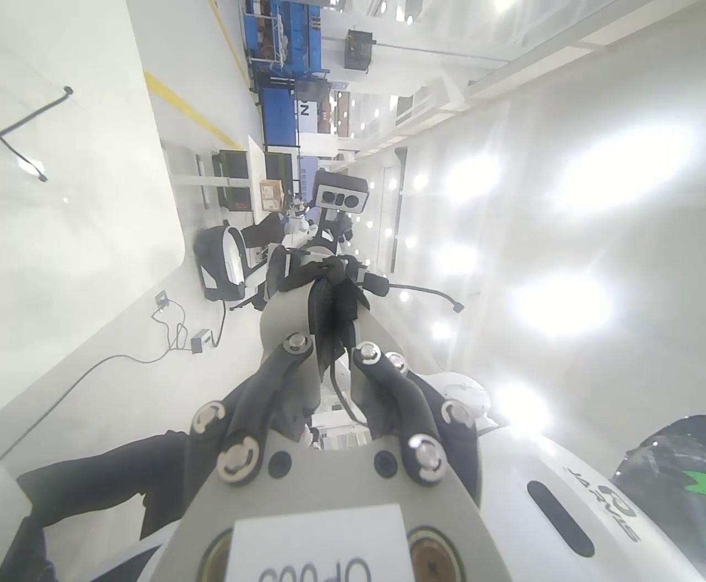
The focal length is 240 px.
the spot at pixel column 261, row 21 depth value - 4.32 metres
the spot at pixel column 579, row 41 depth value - 3.33 metres
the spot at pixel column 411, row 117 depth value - 5.32 metres
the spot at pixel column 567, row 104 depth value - 3.53 metres
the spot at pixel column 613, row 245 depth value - 3.14 metres
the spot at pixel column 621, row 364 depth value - 3.12 metres
